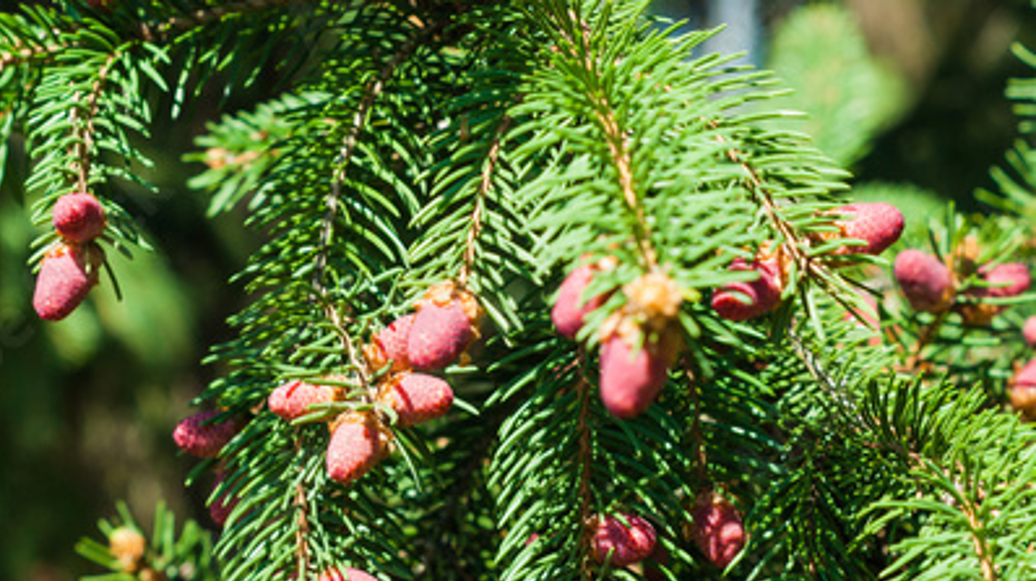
Q: What distance is the brown twig at pixel [337, 201] from the camera at, in millimetres? Roughly is fine. Reply in plain English.
A: The depth at the brown twig at pixel [337, 201] is 326 millimeters.
Q: So how far is the brown twig at pixel [337, 201] from the spot at [675, 285], in millimetres? Roughly is fine. Reply in plain English.
A: The real-world distance between the brown twig at pixel [337, 201] and the spot at [675, 285] is approximately 104 millimeters.
Q: Out of the spot at [248, 14] and the spot at [581, 227], which is closer in? Reply in plain English.
A: Between the spot at [248, 14] and the spot at [581, 227], the one that comes first in depth is the spot at [581, 227].
